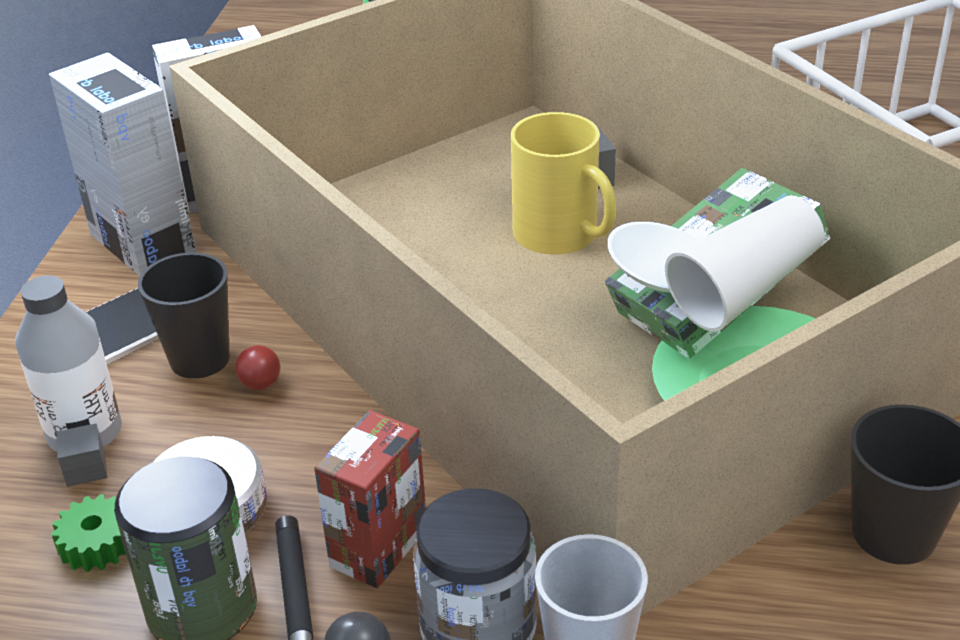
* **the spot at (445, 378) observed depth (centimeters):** 90.8
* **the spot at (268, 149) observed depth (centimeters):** 101.7
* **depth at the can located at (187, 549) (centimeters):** 78.9
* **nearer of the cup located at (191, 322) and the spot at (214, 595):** spot at (214, 595)
